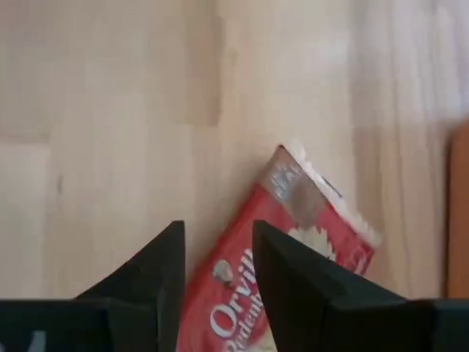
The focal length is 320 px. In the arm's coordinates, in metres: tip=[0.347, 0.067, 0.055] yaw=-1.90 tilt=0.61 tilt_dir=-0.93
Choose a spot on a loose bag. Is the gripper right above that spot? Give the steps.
Loose bag: at (276, 213)
Spot straight below the gripper: (163, 227)
Error right in the picture ≈ 0.063 m
Error up in the picture ≈ 0.009 m
Picture right, in the arm's axes = (cos(yaw), sin(yaw)) = (cos(-1.90), sin(-1.90)) = (-0.323, -0.946)
Picture up, in the arm's axes = (-sin(yaw), cos(yaw)) = (0.946, -0.323)
Move = error right · picture right + error up · picture up = 0.063 · (-0.323, -0.946) + 0.009 · (0.946, -0.323) = (-0.012, -0.063) m
Goal = tip + move = (0.347, 0.067) + (-0.012, -0.063) = (0.335, 0.004) m
Distance to move = √((-0.012)² + (-0.063)²) = 0.064 m
Lined up (within 0.02 m)? 0.064 ≥ 0.02, so no
